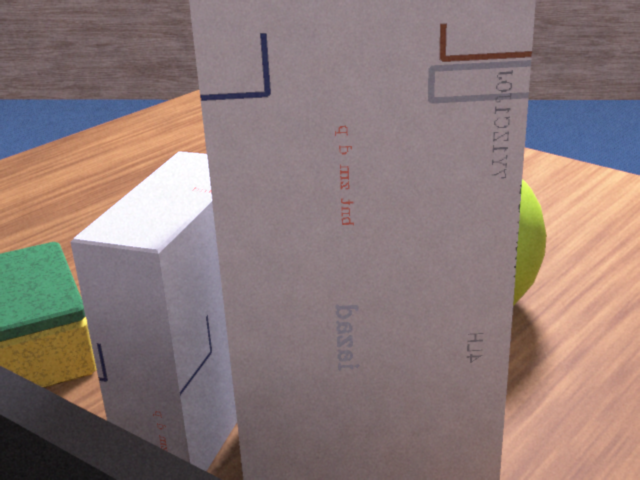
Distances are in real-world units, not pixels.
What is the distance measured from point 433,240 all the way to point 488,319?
27mm

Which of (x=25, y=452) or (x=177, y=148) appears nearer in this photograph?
(x=25, y=452)

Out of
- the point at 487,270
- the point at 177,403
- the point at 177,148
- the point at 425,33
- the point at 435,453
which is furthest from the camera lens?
the point at 177,148

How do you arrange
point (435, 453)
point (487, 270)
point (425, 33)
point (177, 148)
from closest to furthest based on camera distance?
point (425, 33) → point (487, 270) → point (435, 453) → point (177, 148)

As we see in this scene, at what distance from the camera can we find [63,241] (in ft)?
1.402

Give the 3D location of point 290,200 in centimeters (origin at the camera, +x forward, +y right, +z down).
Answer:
(19.6, -0.7, -0.9)

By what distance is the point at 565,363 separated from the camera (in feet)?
1.056

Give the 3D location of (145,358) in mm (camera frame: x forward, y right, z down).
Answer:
(251, -51, 35)

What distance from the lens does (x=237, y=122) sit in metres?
0.186

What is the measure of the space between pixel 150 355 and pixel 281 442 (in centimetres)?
4.9

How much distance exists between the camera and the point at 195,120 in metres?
0.575

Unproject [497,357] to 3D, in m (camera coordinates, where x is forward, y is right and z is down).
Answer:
(0.219, 0.045, 0.030)

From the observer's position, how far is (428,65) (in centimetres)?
18.2

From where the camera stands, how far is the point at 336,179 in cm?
19.4

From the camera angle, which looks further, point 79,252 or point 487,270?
point 79,252

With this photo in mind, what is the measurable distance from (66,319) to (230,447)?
0.078m

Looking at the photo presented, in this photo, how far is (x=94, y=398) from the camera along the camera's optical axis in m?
0.315

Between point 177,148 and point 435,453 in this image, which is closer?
point 435,453

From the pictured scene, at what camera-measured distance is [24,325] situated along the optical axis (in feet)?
1.004

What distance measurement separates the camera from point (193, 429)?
0.265 metres

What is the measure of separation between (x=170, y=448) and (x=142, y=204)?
76 millimetres

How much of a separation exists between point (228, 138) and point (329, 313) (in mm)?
51

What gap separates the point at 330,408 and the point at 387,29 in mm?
100
